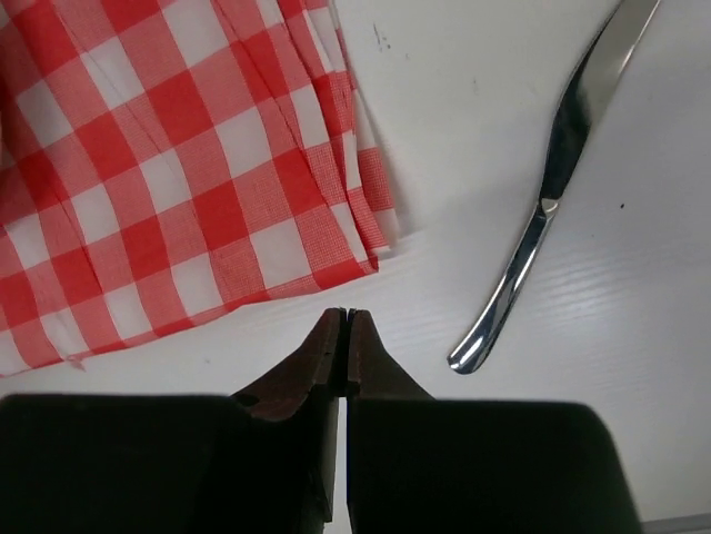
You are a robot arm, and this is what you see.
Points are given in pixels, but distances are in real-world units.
Going straight from the spot at (528,209) to the spot at (507,137) covers 0.040 m.
Going straight from the spot at (124,186) to the spot at (550,176) covers 0.244 m.
Going straight from the spot at (551,276) to the spot at (282,21) covers 0.197 m.
